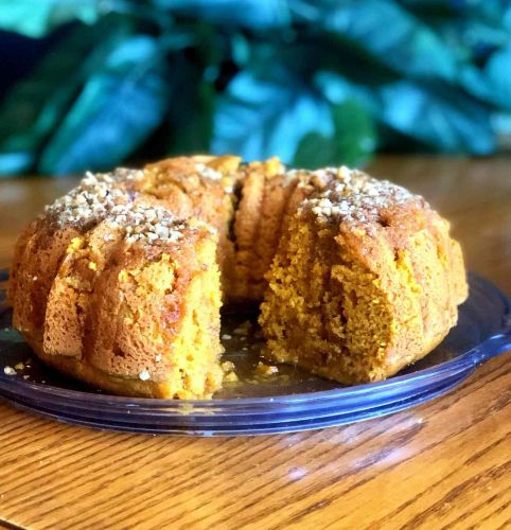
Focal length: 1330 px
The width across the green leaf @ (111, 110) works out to eight centimetres.
